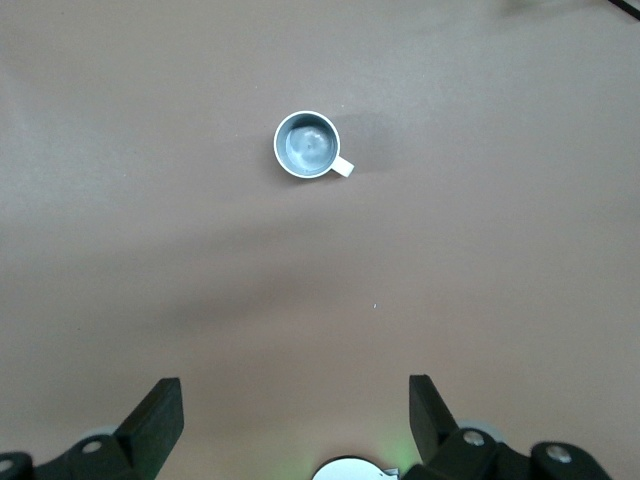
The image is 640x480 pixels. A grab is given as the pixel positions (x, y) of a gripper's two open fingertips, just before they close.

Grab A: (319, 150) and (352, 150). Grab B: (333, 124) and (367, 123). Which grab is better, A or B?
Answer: A

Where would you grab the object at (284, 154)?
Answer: [[312, 128], [318, 107]]

